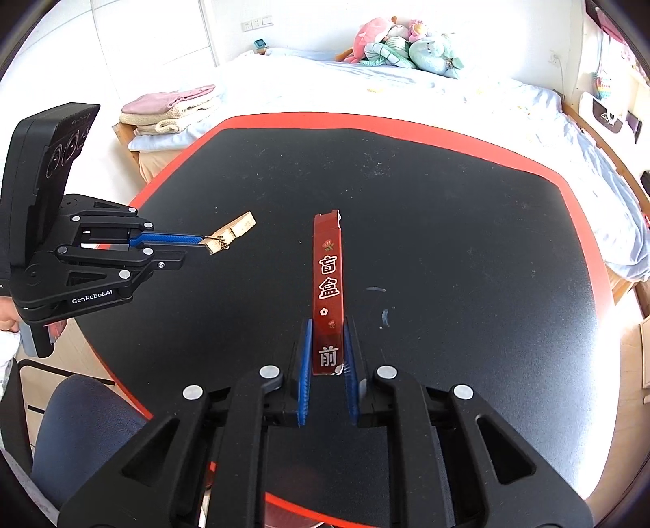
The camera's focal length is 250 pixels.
Could you tell me how far apart the red carton located at (328,276) and the bed located at (406,94) really are? Report lengths in m. Answer: about 0.793 metres
From where this photo was taken, how far away is the bed located at (406,94)? Report lengths in m. Answer: about 0.638 metres
what depth is the red carton located at (328,276) at
Report lengths in m. Answer: about 0.130 metres
In this photo, does the spot at pixel (172,125) lie less than 1 metre from the point the shot was taken from? Yes or no? Answer: yes
Range to the spot at pixel (469,349)? Report lengths in m. Answer: about 0.162 metres
Which is closest to the camera between the spot at pixel (183,364) and the spot at pixel (282,55)? Answer: the spot at pixel (183,364)
